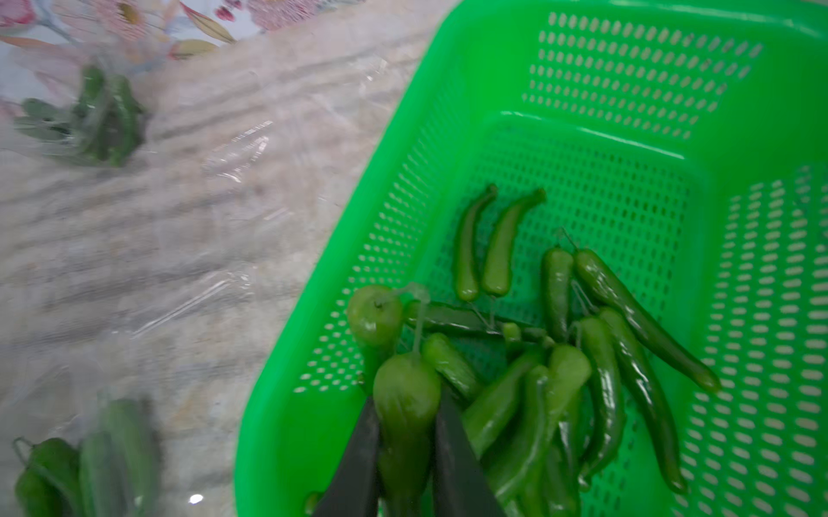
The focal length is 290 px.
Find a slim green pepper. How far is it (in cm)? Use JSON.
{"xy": [496, 282], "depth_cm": 21.3}
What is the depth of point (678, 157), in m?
0.248
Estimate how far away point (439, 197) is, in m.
0.257
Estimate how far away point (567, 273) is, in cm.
21.1
